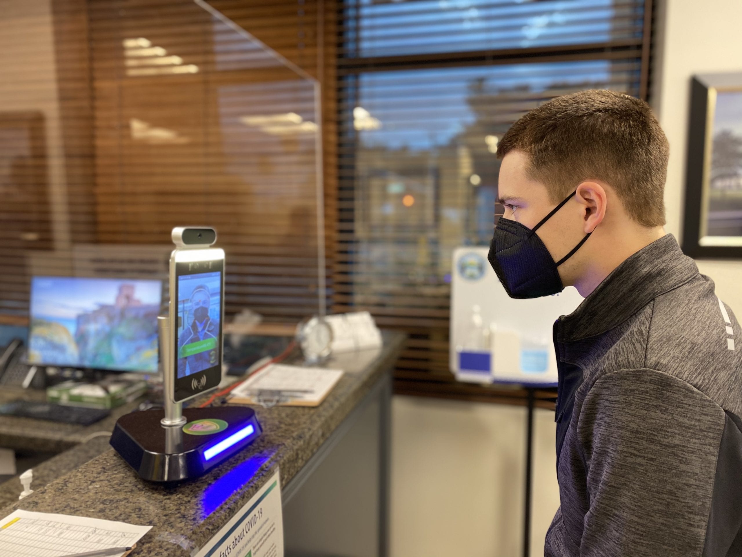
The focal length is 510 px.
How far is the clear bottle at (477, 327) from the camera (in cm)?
210.9
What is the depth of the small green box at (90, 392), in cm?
173.1
